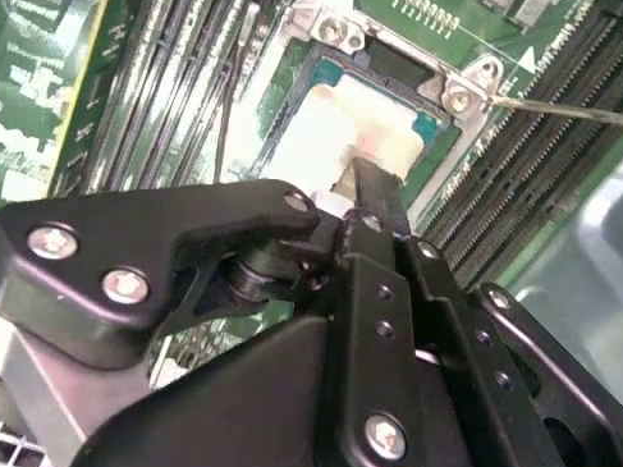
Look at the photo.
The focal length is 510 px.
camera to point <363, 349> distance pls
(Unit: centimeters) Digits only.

7.5

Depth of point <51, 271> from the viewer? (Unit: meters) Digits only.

0.065

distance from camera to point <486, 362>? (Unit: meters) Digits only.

0.086

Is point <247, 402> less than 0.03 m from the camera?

no

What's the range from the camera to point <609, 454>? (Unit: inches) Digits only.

3.5

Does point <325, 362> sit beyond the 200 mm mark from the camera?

no

